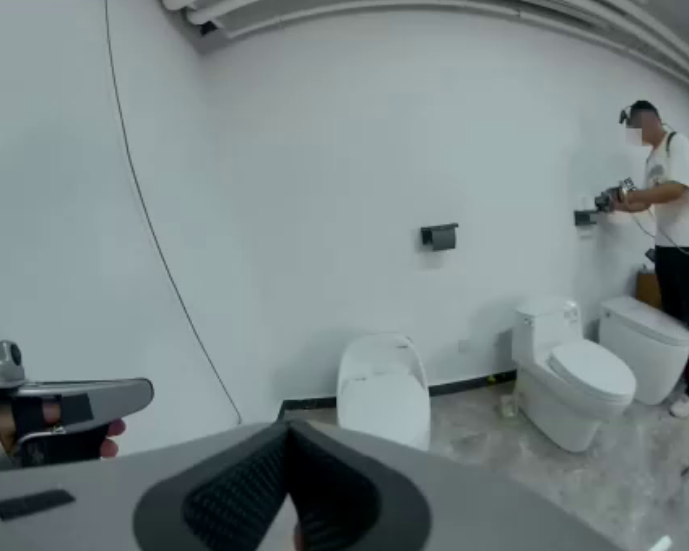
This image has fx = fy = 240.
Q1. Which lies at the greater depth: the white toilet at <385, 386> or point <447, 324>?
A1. point <447, 324>

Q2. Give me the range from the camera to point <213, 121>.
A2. approximately 123 cm

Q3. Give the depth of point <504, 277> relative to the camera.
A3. approximately 145 cm

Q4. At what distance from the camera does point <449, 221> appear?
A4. approximately 139 cm

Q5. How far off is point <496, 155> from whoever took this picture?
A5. approximately 133 cm

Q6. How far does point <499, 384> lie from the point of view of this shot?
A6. approximately 156 cm

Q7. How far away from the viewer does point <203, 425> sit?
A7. approximately 67 cm

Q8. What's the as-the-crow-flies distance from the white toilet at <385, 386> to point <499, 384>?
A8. approximately 106 cm

